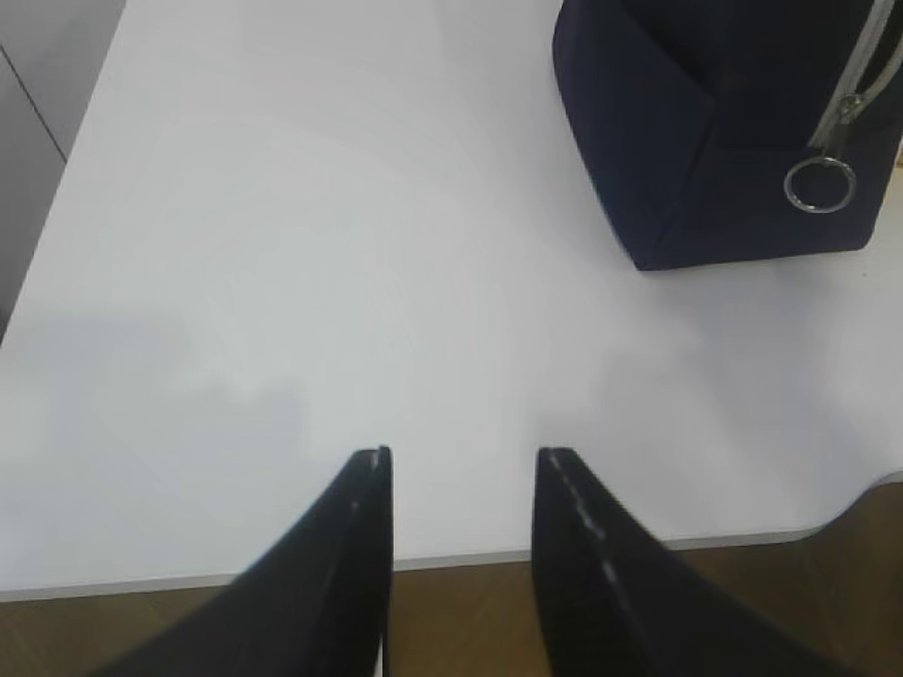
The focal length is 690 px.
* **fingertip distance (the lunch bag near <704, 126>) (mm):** 264
